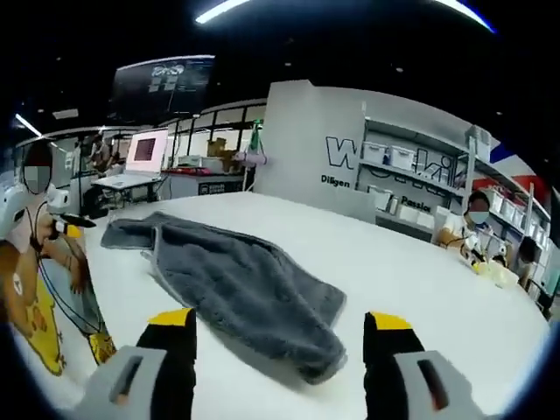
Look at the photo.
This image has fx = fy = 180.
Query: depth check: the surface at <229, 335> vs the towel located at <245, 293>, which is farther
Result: towel located at <245, 293>
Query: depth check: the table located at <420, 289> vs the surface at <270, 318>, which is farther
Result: table located at <420, 289>
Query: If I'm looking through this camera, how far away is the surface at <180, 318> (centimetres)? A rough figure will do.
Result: 8
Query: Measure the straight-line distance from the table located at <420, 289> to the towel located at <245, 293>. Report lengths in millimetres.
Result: 469
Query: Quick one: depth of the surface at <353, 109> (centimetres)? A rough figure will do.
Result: 227
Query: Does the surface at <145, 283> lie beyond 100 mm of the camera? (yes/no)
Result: Yes
